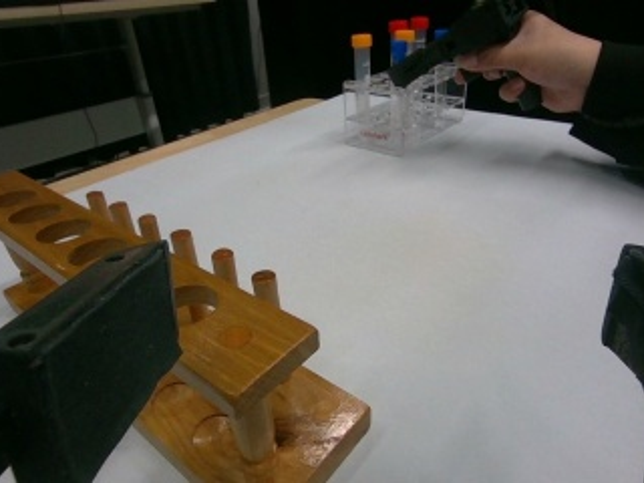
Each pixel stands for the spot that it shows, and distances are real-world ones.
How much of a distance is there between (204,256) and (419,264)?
16.1 cm

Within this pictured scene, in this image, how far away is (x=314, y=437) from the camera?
7.24 inches

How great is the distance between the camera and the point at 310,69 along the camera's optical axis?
1390 mm

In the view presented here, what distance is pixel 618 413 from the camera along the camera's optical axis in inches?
7.70

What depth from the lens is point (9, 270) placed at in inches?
13.34

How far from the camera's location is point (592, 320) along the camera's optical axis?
248mm

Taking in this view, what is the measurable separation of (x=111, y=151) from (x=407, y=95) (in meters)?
2.078

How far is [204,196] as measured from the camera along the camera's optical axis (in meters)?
0.430

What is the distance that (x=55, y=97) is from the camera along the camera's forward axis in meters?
1.646

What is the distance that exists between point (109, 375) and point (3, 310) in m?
0.288

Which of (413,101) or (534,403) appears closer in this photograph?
(534,403)

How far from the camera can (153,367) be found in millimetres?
82

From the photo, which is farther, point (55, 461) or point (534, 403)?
point (534, 403)

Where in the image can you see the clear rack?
(403, 119)

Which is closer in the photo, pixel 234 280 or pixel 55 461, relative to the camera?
pixel 55 461

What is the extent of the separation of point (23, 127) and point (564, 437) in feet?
6.099

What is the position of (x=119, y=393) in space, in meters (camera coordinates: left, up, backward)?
(0.033, -0.025, -0.072)

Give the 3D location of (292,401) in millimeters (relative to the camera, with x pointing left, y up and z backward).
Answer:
(13, -73, -200)
